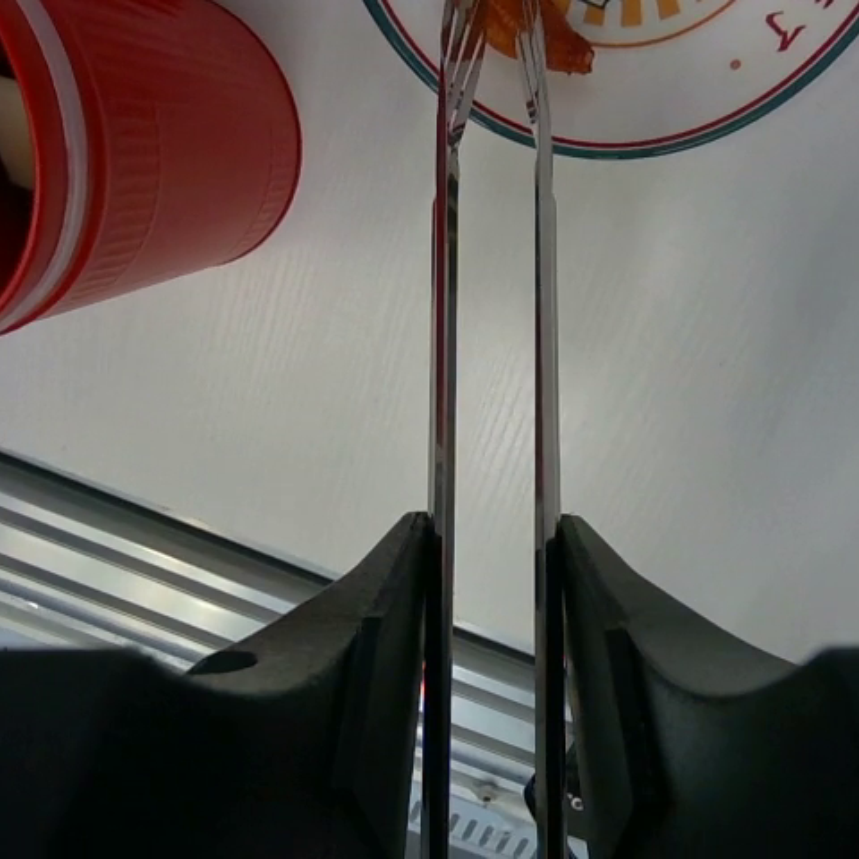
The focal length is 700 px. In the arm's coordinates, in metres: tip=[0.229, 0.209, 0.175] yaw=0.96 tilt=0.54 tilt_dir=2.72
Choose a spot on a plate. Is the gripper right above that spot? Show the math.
Plate: at (686, 70)
Spot straight below the gripper: (539, 353)
Error right in the picture ~ 0.053 m
Error up in the picture ~ 0.108 m
Picture right, in the arm's axes = (cos(yaw), sin(yaw)) = (cos(0.96), sin(0.96)) = (0.574, 0.819)
Picture up, in the arm's axes = (-sin(yaw), cos(yaw)) = (-0.819, 0.574)
Move = error right * picture right + error up * picture up = 0.053 * (0.574, 0.819) + 0.108 * (-0.819, 0.574) = (-0.058, 0.105) m
New position = tip + move = (0.229, 0.209) + (-0.058, 0.105) = (0.171, 0.314) m
Distance to move = sqrt((-0.058)**2 + 0.105**2) = 0.120 m
Lined up (within 0.02 m)? 0.120 >= 0.02, so no
